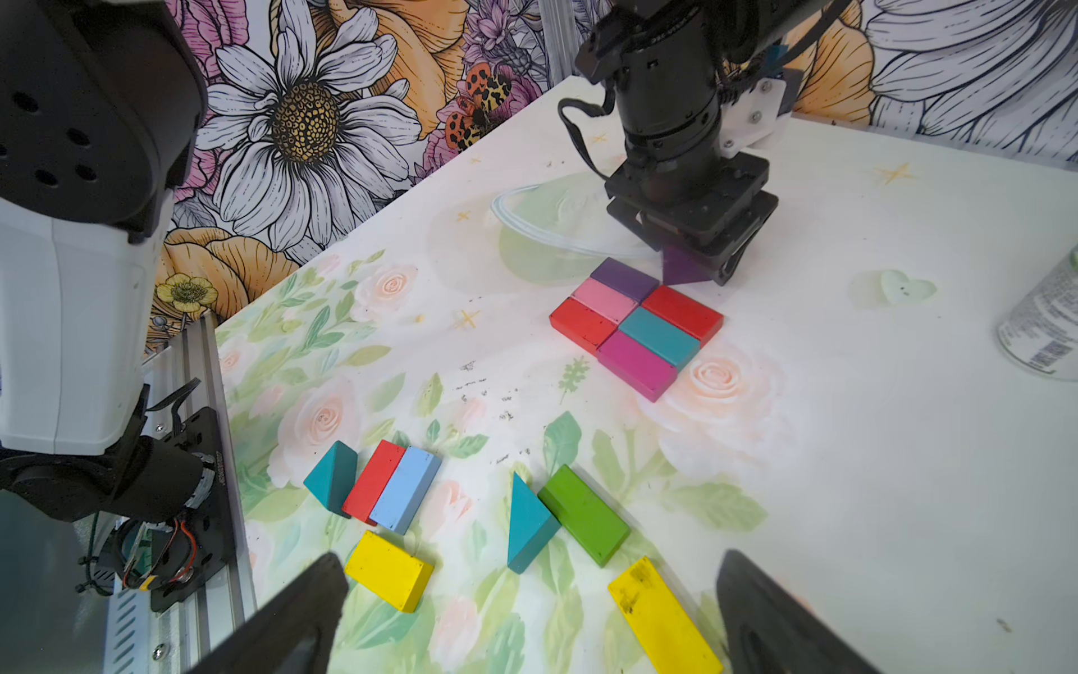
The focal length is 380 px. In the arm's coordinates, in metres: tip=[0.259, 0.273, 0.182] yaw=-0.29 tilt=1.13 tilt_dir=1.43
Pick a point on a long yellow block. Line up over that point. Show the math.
Long yellow block: at (661, 618)
Spot straight below the gripper: (612, 620)
Gap right in the image ≈ 0.028 m
Gap up in the image ≈ -0.001 m
Image right, in the arm's axes = (cos(yaw), sin(yaw)) = (cos(-0.29), sin(-0.29)) = (0.958, -0.286)
Image up, in the arm's axes = (-sin(yaw), cos(yaw)) = (0.286, 0.958)
Move = gap right * image right + gap up * image up = 0.028 * (0.958, -0.286) + (-0.001) * (0.286, 0.958) = (0.027, -0.009) m
Target = tip + move = (0.259, 0.273) + (0.027, -0.009) = (0.286, 0.264) m
Distance to move = sqrt(0.027^2 + (-0.009)^2) = 0.028 m
Already lined up (within 0.02 m)? 0.028 >= 0.02, so no
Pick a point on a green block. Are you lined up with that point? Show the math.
Green block: at (583, 513)
Spot straight below the gripper: (612, 620)
Gap right in the image ≈ -0.011 m
Gap up in the image ≈ 0.055 m
Image right, in the arm's axes = (cos(yaw), sin(yaw)) = (cos(-0.29), sin(-0.29)) = (0.958, -0.286)
Image up, in the arm's axes = (-sin(yaw), cos(yaw)) = (0.286, 0.958)
Move = gap right * image right + gap up * image up = -0.011 * (0.958, -0.286) + 0.055 * (0.286, 0.958) = (0.005, 0.056) m
Target = tip + move = (0.259, 0.273) + (0.005, 0.056) = (0.264, 0.329) m
Distance to move = sqrt(0.005^2 + 0.056^2) = 0.056 m
Lined up (within 0.02 m)? 0.056 >= 0.02, so no
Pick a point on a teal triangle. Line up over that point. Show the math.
Teal triangle: at (525, 526)
Spot straight below the gripper: (612, 620)
Gap right in the image ≈ -0.046 m
Gap up in the image ≈ 0.046 m
Image right, in the arm's axes = (cos(yaw), sin(yaw)) = (cos(-0.29), sin(-0.29)) = (0.958, -0.286)
Image up, in the arm's axes = (-sin(yaw), cos(yaw)) = (0.286, 0.958)
Move = gap right * image right + gap up * image up = -0.046 * (0.958, -0.286) + 0.046 * (0.286, 0.958) = (-0.031, 0.057) m
Target = tip + move = (0.259, 0.273) + (-0.031, 0.057) = (0.228, 0.330) m
Distance to move = sqrt((-0.031)^2 + 0.057^2) = 0.065 m
Already lined up (within 0.02 m)? 0.065 >= 0.02, so no
